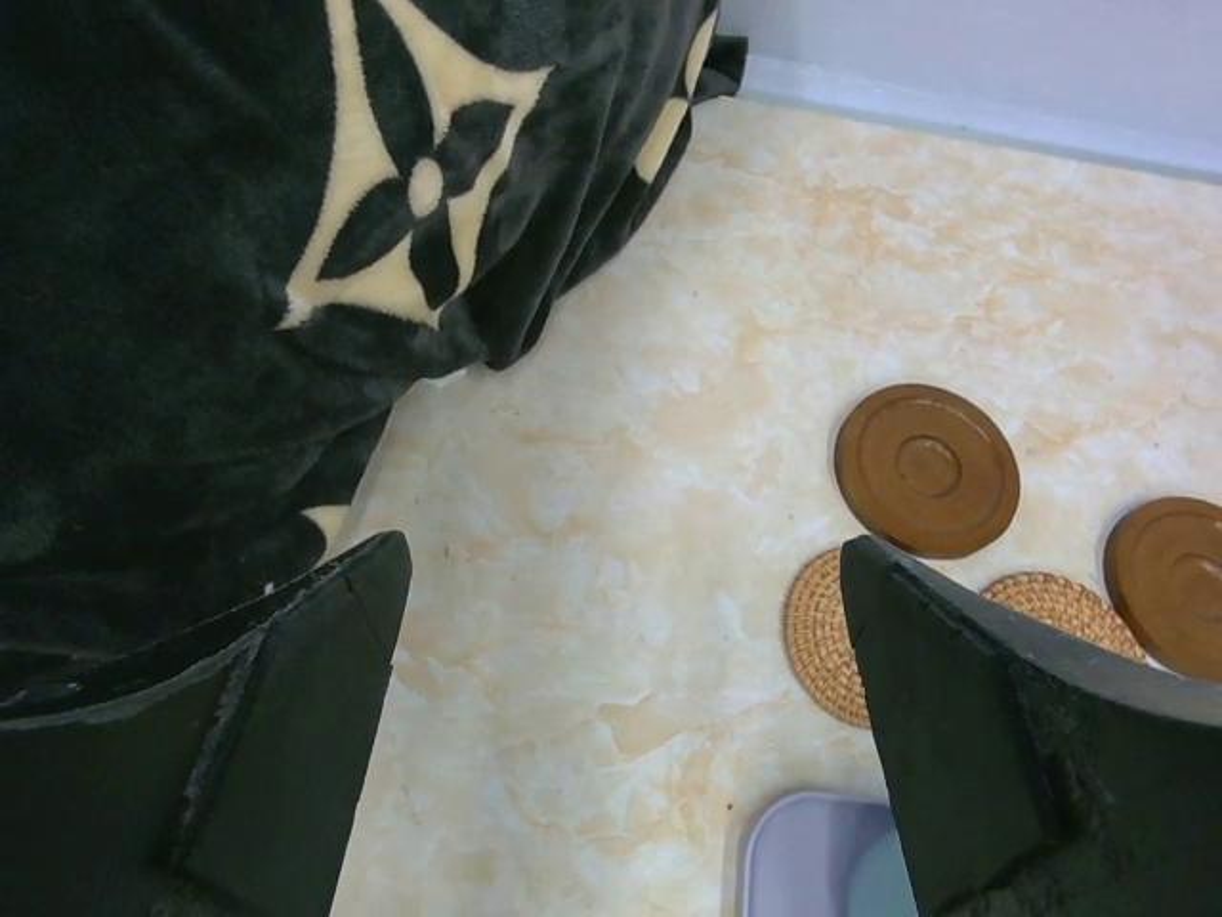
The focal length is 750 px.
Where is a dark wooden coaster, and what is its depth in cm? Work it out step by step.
Location: (927, 469)
Edge pixels: (844, 424), (1011, 517)
Apparent span = √((1011 - 844)² + (517 - 424)²) = 191 px
Real span ≈ 10.8 cm
Distance from the camera = focal length × real span / apparent span = 750 × 10.8 / 191 = 42.4 cm
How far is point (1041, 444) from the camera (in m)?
0.462
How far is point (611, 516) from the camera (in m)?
0.418
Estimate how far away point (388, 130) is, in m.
0.255
